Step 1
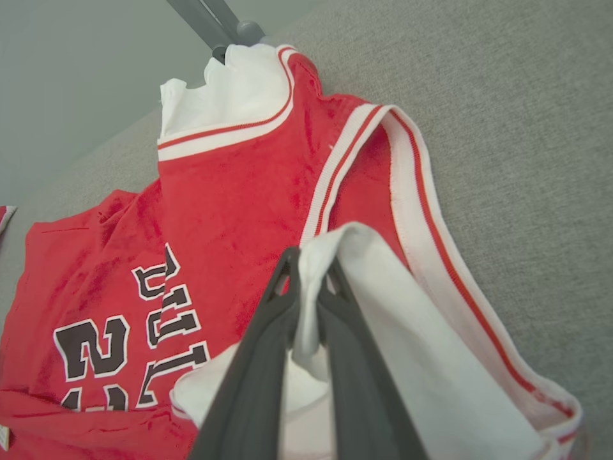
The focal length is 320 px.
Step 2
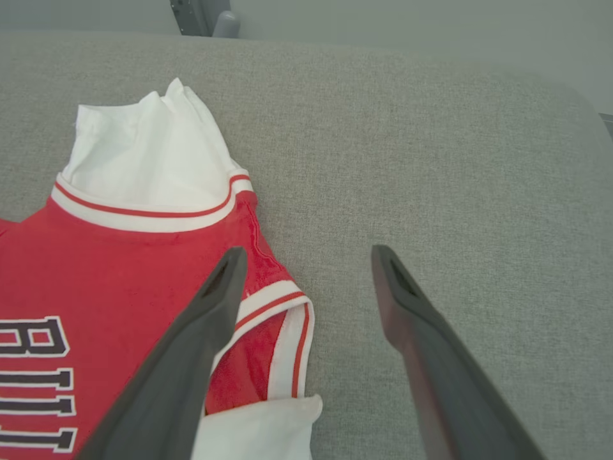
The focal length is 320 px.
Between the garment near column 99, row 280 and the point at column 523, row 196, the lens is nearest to the garment near column 99, row 280.
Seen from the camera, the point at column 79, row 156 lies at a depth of 8.2 inches.
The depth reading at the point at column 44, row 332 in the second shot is 7.3 inches.
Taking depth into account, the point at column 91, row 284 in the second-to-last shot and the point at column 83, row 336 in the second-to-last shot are 1.5 inches apart.
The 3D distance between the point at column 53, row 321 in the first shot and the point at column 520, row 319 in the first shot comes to 12.7 inches.
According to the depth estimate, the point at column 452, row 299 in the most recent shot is 8.4 inches from the camera.
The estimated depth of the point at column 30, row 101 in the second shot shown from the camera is 10.0 inches.
